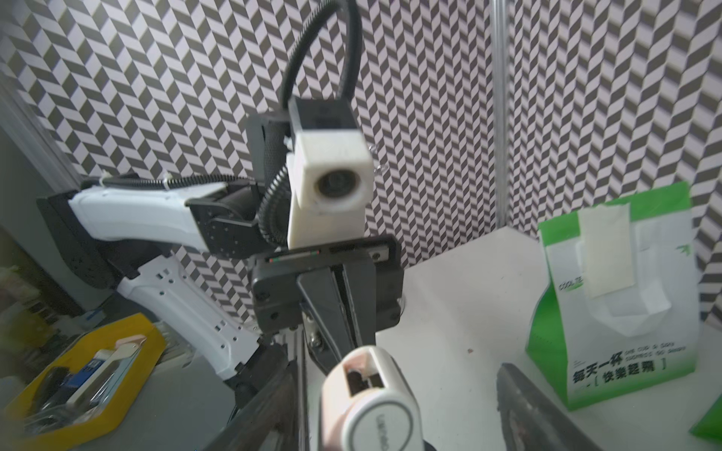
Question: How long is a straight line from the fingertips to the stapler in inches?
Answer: 0.9

